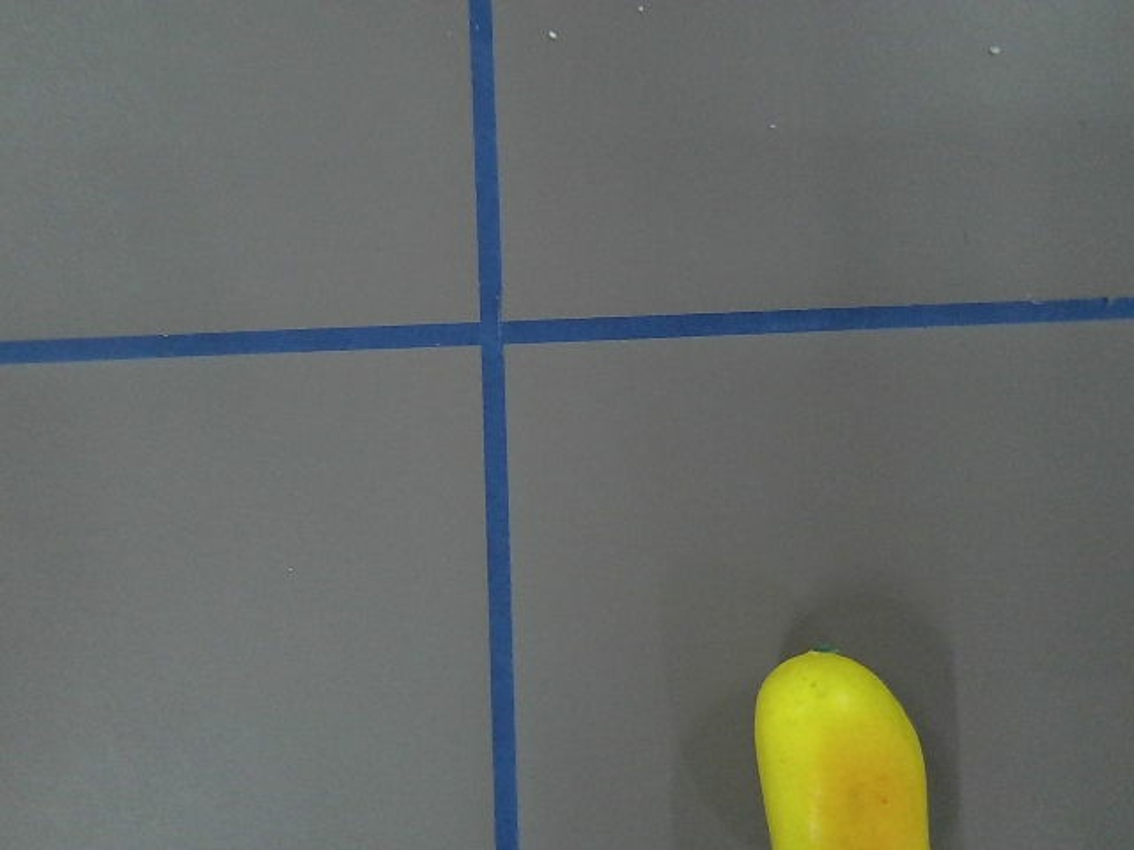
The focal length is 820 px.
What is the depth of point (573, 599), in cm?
34.3
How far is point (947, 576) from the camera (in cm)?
34.4
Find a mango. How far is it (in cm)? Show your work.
Pixel: (840, 765)
Endpoints: (757, 754), (920, 747)
Apparent size = √((920 - 757)² + (754 - 747)²) = 163 px
Actual size ≈ 5.9 cm
Depth = focal length · actual size / apparent size = 820 · 5.9 / 163 = 29.7 cm
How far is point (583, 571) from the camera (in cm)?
34.3
